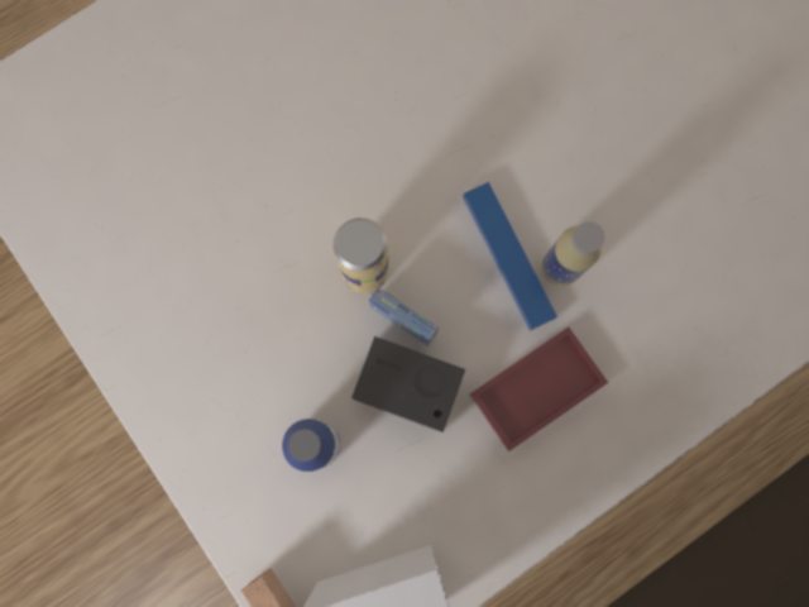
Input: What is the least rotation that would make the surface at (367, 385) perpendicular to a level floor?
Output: About 90 degrees
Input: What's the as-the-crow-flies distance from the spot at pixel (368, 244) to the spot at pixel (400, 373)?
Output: About 0.15 m
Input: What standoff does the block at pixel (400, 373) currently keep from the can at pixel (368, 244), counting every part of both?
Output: About 0.05 m
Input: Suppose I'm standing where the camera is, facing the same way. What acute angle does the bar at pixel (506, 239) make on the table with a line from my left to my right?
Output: About 65 degrees
